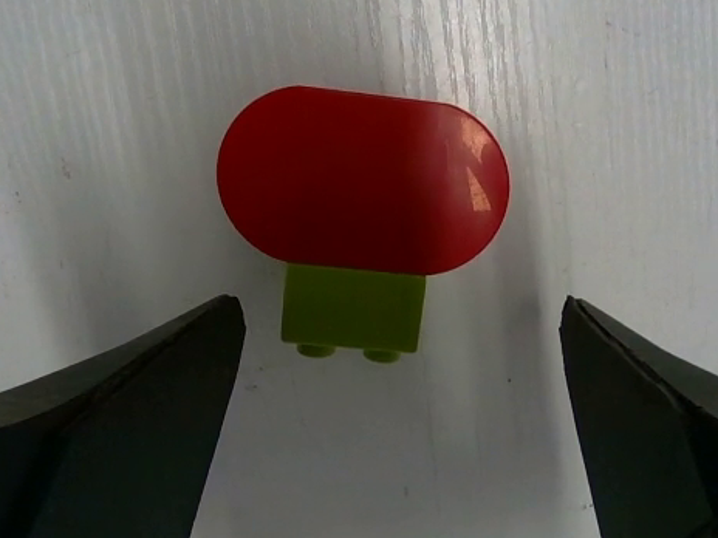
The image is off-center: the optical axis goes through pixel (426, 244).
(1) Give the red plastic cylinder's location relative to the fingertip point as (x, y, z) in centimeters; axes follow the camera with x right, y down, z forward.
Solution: (-0.7, -3.0, -1.8)
